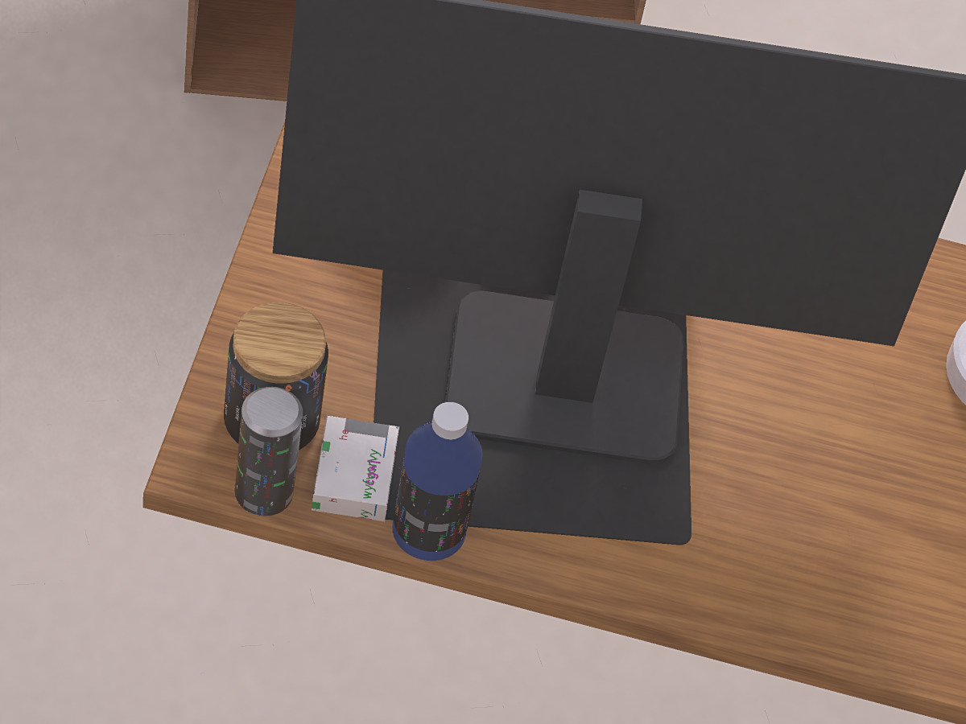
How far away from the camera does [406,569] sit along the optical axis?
245.5 centimetres

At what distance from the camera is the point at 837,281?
2427mm

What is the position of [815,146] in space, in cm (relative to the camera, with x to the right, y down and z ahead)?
(27.9, -18.1, 228.9)

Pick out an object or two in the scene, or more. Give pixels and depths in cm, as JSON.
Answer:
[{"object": "box", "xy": [355, 468], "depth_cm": 246.3}, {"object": "bottle", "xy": [437, 485], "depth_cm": 235.0}]

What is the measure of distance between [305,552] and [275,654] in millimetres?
149

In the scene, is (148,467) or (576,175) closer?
(576,175)

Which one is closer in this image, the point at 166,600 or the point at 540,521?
the point at 540,521

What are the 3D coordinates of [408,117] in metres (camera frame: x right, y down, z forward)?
(-0.063, -0.207, 2.307)

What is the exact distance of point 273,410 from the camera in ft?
7.75

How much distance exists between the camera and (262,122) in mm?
3732

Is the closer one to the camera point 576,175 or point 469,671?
point 576,175

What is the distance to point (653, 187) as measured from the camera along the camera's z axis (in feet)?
7.71

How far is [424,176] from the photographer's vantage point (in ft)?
7.76

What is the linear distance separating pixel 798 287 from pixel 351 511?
0.45 meters

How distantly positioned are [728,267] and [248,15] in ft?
5.14

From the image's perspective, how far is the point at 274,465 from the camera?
2.39 m

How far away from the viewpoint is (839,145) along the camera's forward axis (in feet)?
7.50

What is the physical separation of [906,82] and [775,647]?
538 millimetres
